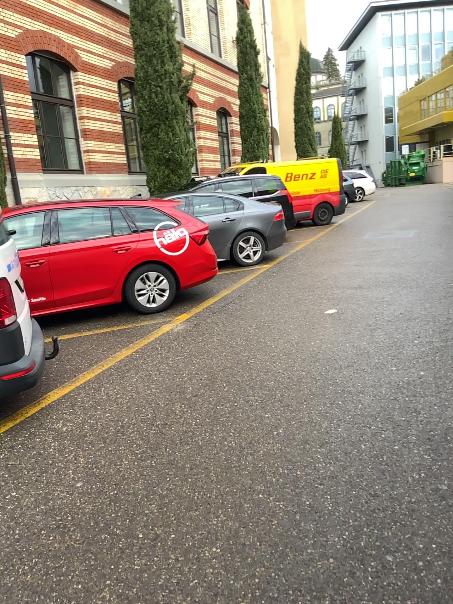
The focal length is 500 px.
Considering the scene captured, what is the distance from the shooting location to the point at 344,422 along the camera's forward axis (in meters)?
3.13

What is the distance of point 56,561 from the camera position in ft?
7.07

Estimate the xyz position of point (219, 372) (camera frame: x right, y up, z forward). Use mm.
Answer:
(-49, -631, 4086)

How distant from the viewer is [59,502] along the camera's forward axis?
8.41 ft

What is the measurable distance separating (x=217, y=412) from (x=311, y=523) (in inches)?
49.4

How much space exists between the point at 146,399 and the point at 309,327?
6.44ft

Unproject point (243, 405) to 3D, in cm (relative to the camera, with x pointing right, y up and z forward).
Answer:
(12, -77, 348)

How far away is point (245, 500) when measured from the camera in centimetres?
245

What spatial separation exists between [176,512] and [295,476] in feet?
2.08

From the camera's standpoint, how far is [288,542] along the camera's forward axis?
2.15 metres

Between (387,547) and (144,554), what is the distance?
40.4 inches

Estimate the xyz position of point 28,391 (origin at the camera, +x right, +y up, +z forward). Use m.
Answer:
(-1.54, -0.75, 3.91)

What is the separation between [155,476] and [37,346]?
4.61ft

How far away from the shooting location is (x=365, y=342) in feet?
14.7

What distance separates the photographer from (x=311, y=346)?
14.8 feet

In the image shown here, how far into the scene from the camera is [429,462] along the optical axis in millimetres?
2641

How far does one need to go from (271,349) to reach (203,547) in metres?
2.49

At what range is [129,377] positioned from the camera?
4.10 meters
